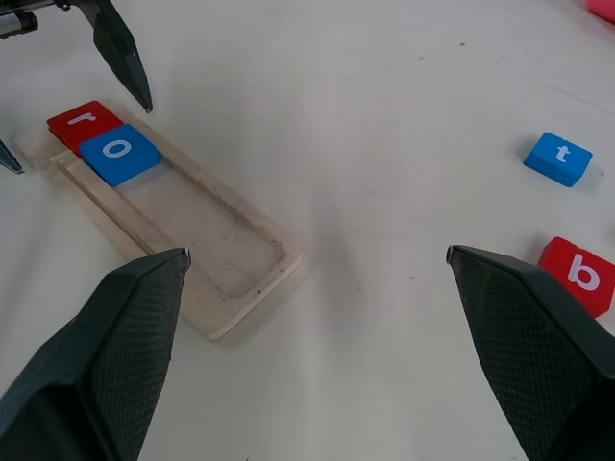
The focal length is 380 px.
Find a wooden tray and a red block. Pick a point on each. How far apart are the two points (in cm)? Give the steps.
Wooden tray: at (171, 206), depth ≈ 20.3 cm
Red block: at (90, 120), depth ≈ 23.5 cm
Offset in the image plane ≈ 8.4 cm
Depth offset = 23.5 - 20.3 = 3.2 cm
Distance = sqrt(offset in the image plane^2 + depth offset^2) = sqrt(8.4^2 + 3.2^2) = 9.0 cm
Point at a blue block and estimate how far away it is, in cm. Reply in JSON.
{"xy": [553, 157], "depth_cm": 23.0}
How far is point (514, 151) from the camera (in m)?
0.244
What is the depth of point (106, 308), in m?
0.066
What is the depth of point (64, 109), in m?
0.256
